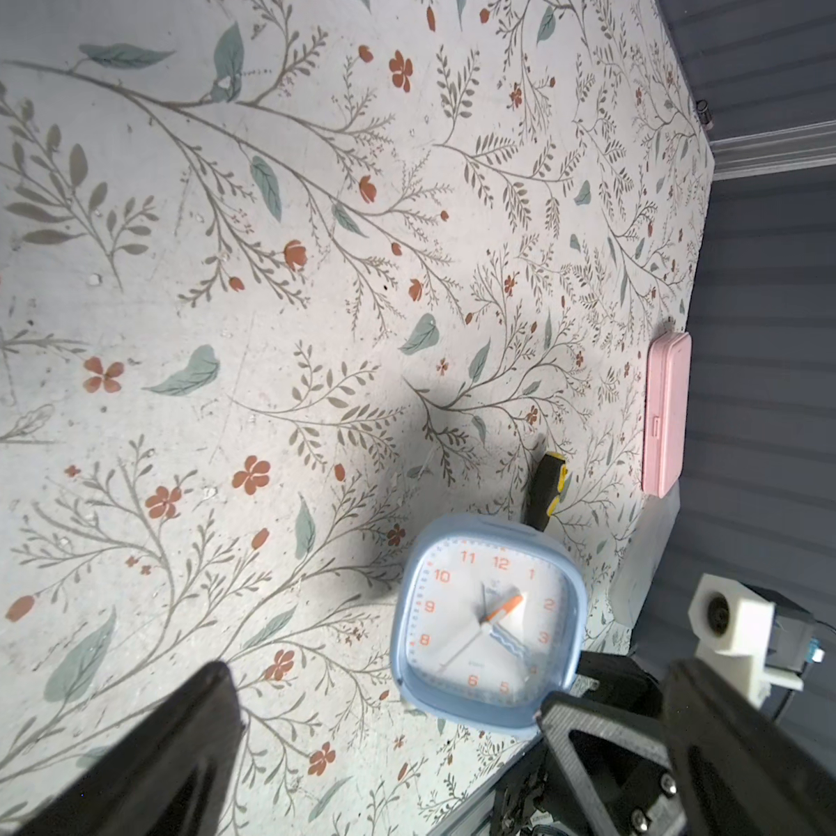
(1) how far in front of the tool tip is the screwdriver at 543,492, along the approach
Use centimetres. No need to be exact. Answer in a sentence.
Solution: Depth-wise, along the approach, the screwdriver at 543,492 lies in front of the fingers by 26cm.
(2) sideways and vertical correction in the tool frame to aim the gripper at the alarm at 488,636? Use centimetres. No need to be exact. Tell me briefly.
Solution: Move 2cm to the right and 10cm down.
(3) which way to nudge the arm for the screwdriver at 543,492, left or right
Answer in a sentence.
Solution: To bring the tool in line with the screwdriver at 543,492, nudge it right.
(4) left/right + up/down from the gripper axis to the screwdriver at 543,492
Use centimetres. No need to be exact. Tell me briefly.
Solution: You'd move 8cm to the right and 14cm down.
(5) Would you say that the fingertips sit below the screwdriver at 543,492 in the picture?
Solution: Yes.
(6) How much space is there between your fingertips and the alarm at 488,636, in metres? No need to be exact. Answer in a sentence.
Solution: Distance from the claw tips to the alarm at 488,636 is estimated at 0.14m.
